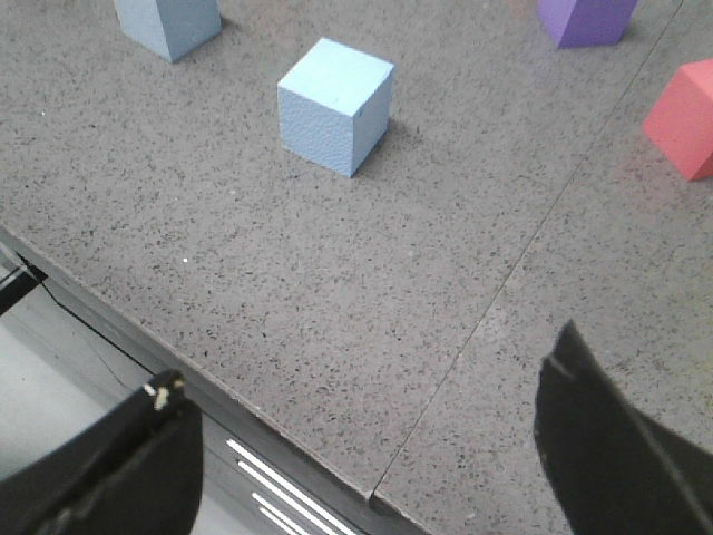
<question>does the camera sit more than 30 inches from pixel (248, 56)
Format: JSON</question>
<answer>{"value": false}</answer>
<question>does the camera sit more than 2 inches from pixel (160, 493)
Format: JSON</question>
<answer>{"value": true}</answer>
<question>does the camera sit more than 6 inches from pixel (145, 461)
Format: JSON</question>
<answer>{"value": false}</answer>
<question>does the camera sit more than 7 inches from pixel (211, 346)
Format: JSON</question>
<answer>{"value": true}</answer>
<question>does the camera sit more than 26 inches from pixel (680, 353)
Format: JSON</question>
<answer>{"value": false}</answer>
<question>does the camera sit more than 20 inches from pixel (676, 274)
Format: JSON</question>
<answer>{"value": false}</answer>
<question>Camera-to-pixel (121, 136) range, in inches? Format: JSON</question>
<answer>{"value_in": 16.4}</answer>
